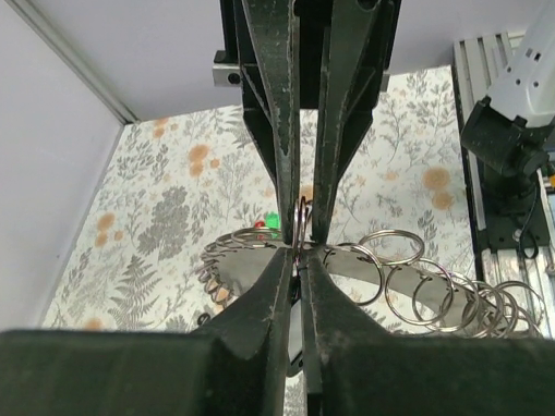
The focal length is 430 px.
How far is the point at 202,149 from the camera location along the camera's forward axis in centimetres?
84.0

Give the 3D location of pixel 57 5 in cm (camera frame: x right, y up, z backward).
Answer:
(-40.4, 37.2, -79.1)

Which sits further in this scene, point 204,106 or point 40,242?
point 204,106

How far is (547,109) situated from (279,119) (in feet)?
1.345

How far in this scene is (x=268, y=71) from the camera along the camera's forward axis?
135mm

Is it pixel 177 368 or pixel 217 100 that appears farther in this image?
pixel 217 100

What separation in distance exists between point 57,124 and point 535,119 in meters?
0.824

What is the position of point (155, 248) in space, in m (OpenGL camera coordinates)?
(-0.210, -0.070, -0.745)

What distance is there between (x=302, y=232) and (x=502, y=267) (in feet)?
1.513

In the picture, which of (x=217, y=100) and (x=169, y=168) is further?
(x=217, y=100)

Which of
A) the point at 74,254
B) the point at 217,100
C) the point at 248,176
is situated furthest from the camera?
the point at 217,100

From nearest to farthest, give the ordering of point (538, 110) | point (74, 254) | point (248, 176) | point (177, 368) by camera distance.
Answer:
point (177, 368)
point (538, 110)
point (248, 176)
point (74, 254)

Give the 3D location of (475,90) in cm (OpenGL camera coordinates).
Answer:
(32.2, 19.1, -66.7)

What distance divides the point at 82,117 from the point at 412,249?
2.394ft

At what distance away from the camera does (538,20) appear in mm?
396

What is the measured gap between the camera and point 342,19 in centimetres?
13.1

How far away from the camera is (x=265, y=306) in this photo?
0.093 metres

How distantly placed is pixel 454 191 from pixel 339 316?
1.836ft

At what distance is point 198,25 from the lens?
0.789m

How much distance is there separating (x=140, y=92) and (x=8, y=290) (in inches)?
18.73

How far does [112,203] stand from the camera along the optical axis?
33.64 inches

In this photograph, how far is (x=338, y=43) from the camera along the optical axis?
0.435 feet

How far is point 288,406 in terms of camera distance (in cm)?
52.3
